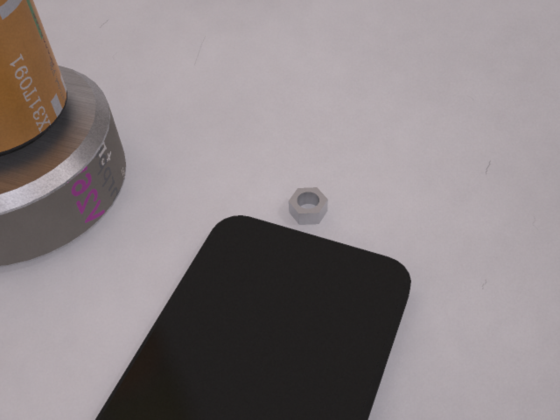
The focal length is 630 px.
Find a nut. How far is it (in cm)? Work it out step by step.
Position in the image: (304, 199)
Edges: (289, 206), (327, 206)
Span in the image = 327 - 289 = 38 px
Actual span ≈ 1.4 cm
Distance = focal length × actual span / span in the image = 630 × 1.4 / 38 = 23.2 cm
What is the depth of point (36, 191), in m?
0.209
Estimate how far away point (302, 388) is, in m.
0.185
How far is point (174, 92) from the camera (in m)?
0.293
